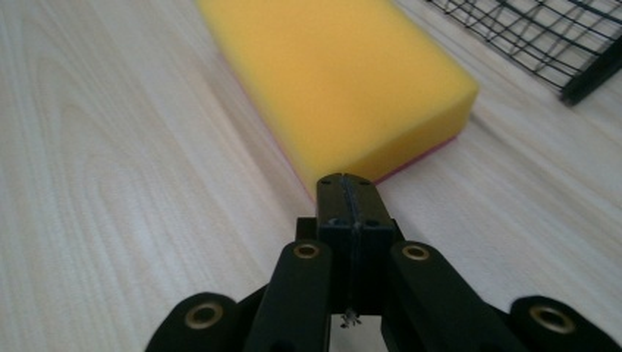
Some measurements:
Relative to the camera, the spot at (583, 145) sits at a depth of 0.130 m.
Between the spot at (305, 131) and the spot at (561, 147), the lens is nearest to the spot at (305, 131).
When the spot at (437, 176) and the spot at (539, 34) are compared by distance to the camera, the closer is the spot at (437, 176).
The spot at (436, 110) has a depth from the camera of 0.113 m.
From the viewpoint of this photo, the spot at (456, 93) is 0.102 m away.
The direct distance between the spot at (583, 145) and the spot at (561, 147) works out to 0.009 m.
